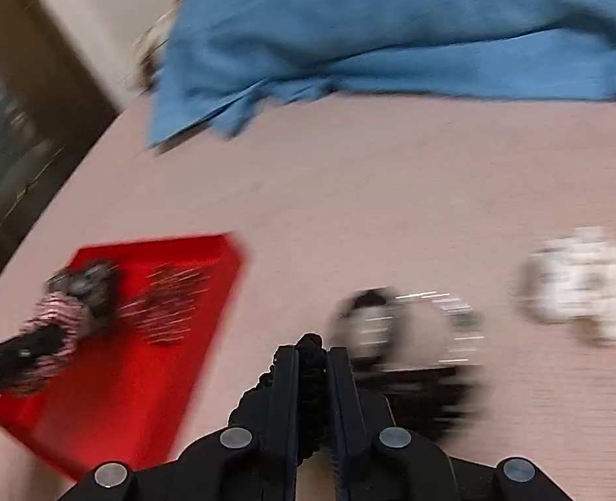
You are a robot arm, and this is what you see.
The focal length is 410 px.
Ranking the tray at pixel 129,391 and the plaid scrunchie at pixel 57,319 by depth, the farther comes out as the tray.
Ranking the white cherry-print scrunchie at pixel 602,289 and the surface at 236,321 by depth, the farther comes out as the surface at 236,321.
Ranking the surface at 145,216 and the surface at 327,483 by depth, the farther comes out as the surface at 145,216.
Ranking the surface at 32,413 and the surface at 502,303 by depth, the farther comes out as the surface at 32,413.
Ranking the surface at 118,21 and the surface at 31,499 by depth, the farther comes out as the surface at 118,21.
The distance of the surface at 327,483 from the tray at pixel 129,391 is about 0.189 m.
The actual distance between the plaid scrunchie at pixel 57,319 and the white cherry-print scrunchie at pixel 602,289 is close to 0.363 m.
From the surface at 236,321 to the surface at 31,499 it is 0.281 m.
